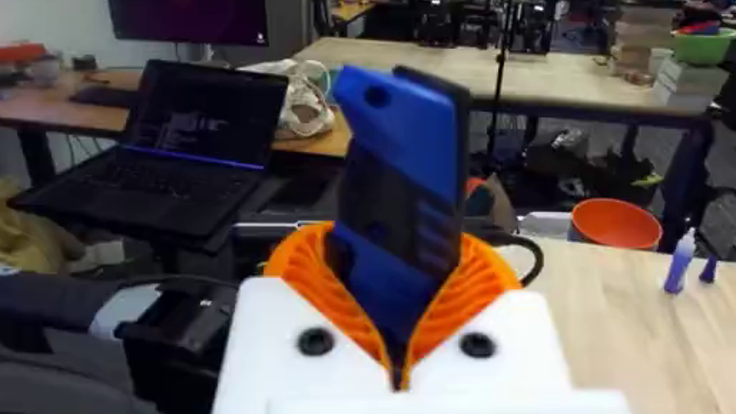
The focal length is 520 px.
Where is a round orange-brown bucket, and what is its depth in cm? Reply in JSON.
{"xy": [612, 224], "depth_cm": 95.3}
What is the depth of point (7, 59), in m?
1.78
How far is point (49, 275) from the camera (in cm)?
38.3
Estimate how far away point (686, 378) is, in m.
0.60
